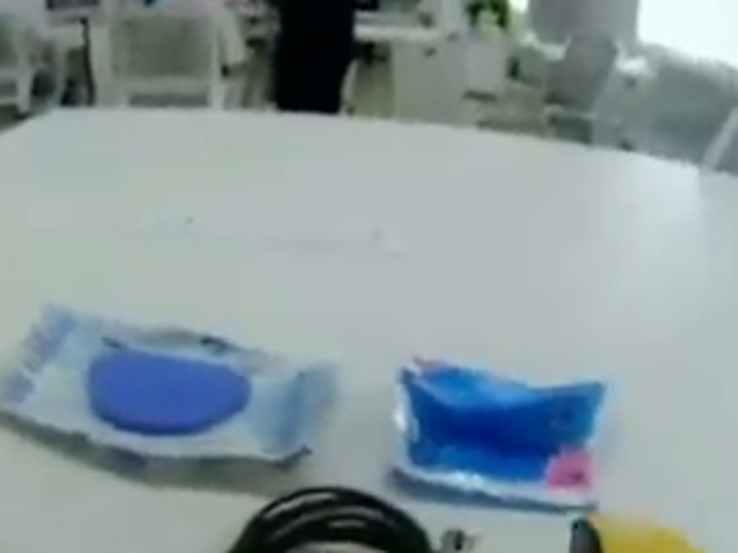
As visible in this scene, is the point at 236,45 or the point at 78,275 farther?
the point at 236,45

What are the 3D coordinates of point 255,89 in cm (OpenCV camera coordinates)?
(-55.7, -96.8, 288.6)

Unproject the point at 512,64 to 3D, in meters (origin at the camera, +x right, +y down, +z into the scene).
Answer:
(0.896, -1.218, 3.250)

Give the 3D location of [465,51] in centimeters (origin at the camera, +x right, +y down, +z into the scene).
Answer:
(58.1, -122.4, 306.4)

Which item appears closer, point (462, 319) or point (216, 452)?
point (216, 452)

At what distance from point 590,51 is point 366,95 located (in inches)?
51.35

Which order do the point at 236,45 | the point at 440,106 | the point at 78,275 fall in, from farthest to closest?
the point at 440,106, the point at 236,45, the point at 78,275

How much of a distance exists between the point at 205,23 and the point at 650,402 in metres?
2.417

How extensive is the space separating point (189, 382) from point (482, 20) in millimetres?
3337

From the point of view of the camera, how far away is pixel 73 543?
25.0 cm

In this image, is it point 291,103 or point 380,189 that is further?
point 291,103

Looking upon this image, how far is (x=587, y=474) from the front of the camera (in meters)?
0.334

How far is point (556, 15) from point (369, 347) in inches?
234.02

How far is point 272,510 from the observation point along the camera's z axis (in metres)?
0.281

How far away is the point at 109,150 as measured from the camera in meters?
0.852

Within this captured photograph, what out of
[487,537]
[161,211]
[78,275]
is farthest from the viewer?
[161,211]

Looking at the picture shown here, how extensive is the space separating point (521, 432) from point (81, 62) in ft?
12.414

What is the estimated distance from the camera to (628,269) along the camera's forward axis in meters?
0.617

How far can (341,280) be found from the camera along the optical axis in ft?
1.744

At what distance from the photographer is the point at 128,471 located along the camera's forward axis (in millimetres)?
302

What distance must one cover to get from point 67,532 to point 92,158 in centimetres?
68.5

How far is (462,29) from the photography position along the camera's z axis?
10.764 ft

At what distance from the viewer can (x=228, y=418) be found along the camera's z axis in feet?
1.134
